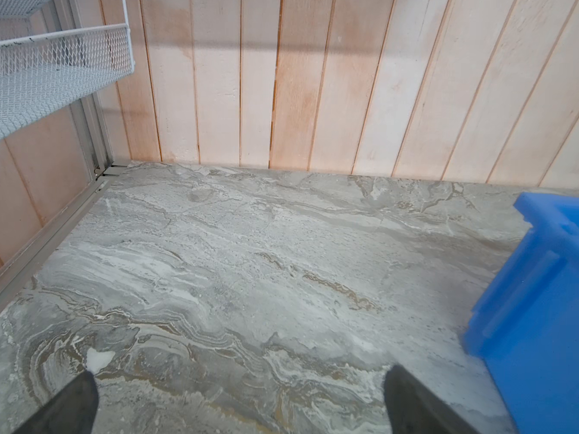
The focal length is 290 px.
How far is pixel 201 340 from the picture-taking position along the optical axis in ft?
0.719

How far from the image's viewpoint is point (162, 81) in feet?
1.279

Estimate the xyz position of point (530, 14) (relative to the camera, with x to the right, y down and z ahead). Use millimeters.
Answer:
(279, -224, 395)

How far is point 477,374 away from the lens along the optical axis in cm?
23.4

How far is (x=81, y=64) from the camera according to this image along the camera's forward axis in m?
0.236

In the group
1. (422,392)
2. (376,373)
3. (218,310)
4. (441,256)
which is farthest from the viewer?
(441,256)

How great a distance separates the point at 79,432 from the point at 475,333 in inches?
9.89

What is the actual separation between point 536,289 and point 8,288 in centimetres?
40.6

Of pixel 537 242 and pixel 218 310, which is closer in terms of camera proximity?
pixel 537 242

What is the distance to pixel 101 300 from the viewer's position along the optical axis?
0.234 meters

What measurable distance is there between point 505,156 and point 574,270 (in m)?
0.371

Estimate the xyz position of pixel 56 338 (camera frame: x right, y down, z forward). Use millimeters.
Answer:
(-184, 90, 201)

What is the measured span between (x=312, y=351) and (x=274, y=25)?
356 mm

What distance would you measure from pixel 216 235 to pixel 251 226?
1.71 inches

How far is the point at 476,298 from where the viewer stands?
0.962 ft

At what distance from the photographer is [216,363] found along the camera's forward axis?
208mm

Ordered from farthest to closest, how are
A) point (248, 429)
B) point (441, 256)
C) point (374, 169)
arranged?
point (374, 169) → point (441, 256) → point (248, 429)

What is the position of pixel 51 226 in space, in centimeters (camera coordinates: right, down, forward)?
(-29.3, 1.1, 31.3)

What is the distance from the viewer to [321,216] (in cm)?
36.7

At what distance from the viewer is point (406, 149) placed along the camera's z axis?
1.547 feet

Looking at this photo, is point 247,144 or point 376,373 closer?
point 376,373

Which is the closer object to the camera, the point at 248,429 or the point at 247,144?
the point at 248,429

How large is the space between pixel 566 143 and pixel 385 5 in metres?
0.327
